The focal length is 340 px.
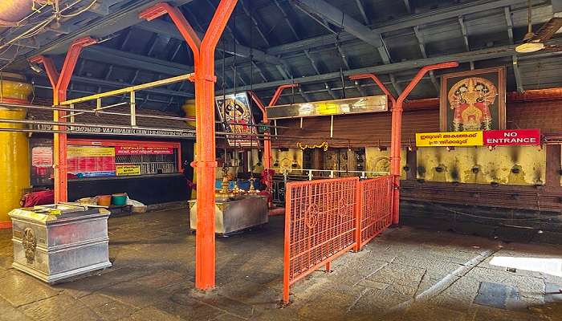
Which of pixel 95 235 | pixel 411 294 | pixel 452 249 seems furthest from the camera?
pixel 452 249

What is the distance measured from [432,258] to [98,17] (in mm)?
7085

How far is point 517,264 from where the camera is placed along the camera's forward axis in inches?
227

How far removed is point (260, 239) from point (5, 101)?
720cm

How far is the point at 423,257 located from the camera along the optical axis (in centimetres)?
622

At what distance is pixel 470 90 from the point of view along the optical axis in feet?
27.4

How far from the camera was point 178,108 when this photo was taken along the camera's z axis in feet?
45.1

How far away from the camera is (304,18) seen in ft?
27.7

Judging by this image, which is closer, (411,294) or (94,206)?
(411,294)

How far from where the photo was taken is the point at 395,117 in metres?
8.99

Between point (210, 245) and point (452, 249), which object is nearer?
point (210, 245)

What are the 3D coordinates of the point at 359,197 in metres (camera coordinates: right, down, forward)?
(1.48, 0.69, 6.38)

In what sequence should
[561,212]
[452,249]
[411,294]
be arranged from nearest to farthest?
[411,294] < [452,249] < [561,212]

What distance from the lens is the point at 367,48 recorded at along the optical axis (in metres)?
8.95

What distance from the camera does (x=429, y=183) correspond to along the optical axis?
10.5 metres

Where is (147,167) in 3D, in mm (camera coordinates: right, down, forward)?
(-4906, 250, 12359)

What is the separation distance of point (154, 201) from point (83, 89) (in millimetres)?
4439

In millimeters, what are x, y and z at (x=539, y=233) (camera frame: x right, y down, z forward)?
(6293, 1771, 8211)

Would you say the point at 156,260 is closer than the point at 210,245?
No

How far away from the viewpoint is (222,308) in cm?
415

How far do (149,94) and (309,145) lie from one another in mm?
6084

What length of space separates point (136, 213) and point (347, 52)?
8.33m

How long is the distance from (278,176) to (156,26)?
7.49 metres
